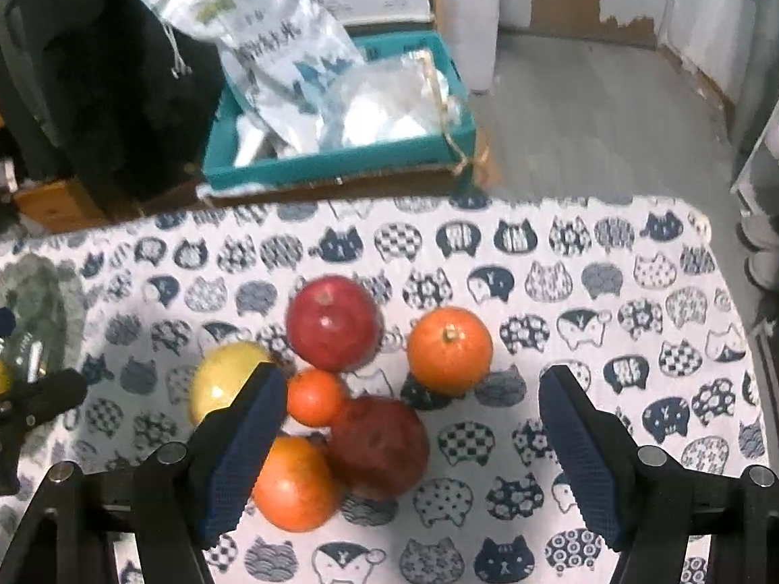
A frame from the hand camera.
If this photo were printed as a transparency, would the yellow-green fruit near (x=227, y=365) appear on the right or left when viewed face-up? Left.
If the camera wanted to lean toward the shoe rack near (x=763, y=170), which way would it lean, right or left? Right.
